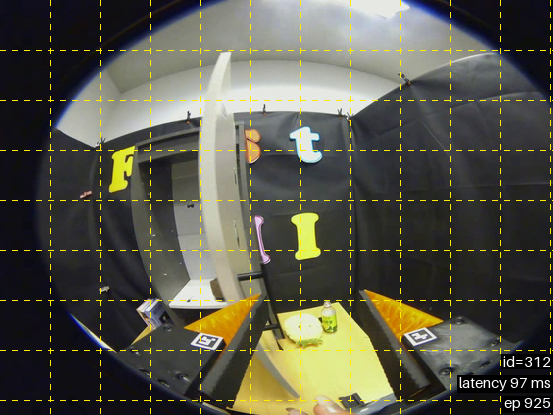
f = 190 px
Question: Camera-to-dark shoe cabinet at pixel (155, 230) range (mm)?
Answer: 560 millimetres

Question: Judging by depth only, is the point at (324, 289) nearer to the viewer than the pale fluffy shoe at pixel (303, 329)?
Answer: no

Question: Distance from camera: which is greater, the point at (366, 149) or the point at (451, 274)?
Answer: the point at (366, 149)

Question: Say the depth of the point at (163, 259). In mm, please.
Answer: 566 millimetres

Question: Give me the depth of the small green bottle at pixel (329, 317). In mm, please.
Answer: 563 millimetres

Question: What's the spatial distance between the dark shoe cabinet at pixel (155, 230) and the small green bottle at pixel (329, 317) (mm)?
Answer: 714 millimetres

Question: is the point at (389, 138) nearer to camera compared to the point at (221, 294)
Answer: no

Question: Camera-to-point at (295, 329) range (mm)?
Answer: 570 millimetres

